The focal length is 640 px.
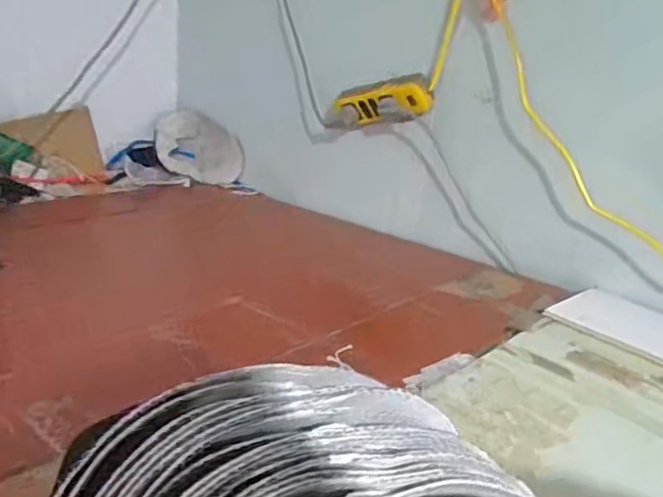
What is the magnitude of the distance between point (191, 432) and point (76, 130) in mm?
1087

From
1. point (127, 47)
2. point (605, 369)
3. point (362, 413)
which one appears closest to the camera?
point (362, 413)

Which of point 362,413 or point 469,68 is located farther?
point 469,68

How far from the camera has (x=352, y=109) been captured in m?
1.106

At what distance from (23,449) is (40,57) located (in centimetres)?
92.3

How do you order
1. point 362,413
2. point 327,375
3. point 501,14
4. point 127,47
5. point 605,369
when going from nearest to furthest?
point 362,413 → point 327,375 → point 605,369 → point 501,14 → point 127,47

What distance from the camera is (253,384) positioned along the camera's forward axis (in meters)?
0.421

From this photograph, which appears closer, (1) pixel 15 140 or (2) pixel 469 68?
(2) pixel 469 68

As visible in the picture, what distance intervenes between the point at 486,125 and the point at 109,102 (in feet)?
2.598

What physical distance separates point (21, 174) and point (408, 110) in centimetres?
74.2

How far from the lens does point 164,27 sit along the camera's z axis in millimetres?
1369

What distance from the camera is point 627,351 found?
29.85 inches

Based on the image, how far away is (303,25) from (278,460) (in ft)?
3.159

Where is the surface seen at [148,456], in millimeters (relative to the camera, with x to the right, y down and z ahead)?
(-103, 118, 372)

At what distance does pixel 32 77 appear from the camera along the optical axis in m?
1.256

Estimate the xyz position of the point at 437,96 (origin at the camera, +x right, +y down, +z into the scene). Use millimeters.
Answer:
(170, -242, 1009)

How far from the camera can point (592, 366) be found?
2.368 feet

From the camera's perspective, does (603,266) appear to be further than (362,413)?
Yes

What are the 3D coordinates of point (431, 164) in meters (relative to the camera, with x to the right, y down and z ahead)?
(0.170, -0.142, 1.063)

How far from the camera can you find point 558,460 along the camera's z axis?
57.0 cm

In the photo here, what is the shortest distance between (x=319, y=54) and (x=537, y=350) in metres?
0.695

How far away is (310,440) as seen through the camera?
0.359 metres

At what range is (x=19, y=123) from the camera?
4.064 feet
